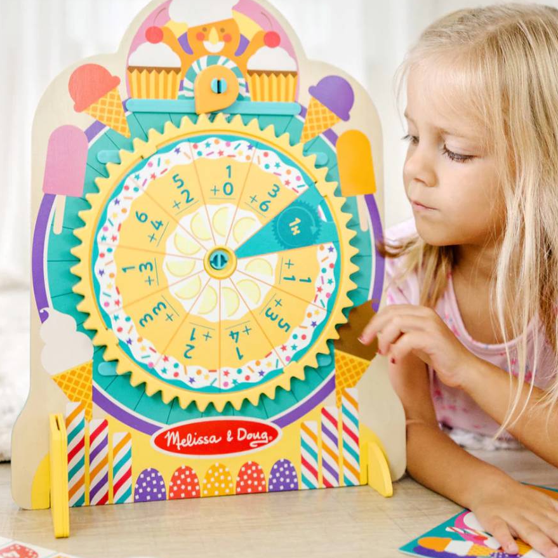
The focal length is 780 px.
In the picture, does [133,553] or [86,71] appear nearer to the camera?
[133,553]

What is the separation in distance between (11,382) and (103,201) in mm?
446

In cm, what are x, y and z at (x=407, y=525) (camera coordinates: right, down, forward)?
(12, 23, 73)

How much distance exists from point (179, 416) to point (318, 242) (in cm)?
23

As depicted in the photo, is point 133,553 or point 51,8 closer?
point 133,553

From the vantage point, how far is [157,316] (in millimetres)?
791

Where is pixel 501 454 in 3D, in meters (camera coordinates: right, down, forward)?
(0.29, 0.23, 1.00)

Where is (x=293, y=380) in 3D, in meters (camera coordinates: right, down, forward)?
(0.02, 0.11, 0.83)

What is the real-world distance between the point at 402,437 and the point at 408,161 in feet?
1.01

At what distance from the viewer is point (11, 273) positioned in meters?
2.55

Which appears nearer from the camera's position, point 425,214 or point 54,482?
point 54,482

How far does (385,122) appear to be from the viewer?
287 cm

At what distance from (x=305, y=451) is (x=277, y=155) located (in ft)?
1.04

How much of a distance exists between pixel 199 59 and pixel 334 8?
2.13m

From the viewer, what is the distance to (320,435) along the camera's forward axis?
832 mm

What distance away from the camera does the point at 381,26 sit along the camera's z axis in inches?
112

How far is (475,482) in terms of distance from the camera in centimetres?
79

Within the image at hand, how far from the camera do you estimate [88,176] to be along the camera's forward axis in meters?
0.78

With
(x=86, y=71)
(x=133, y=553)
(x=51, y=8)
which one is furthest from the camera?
(x=51, y=8)

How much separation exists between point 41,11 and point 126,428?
2.19 m

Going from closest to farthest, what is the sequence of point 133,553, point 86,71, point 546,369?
point 133,553 < point 86,71 < point 546,369

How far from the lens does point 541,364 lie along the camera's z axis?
1037mm

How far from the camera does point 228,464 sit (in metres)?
0.81
